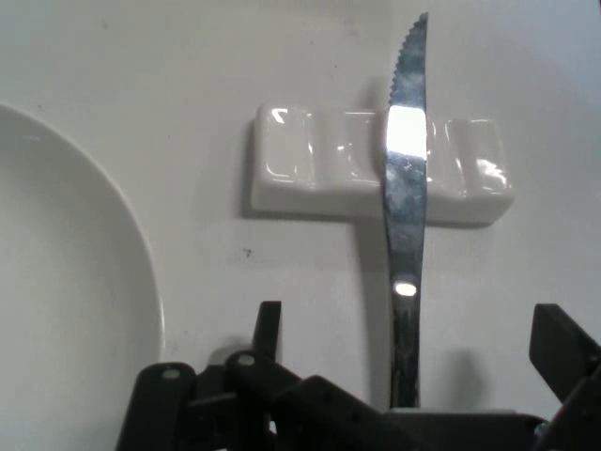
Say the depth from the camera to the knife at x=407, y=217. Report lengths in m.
0.230
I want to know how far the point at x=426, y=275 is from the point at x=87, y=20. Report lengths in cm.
18.9
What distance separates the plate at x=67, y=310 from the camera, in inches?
8.3
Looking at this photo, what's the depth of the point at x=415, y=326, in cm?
22.2
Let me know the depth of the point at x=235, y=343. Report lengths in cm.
22.2
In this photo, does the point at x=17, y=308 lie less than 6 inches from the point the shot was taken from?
No
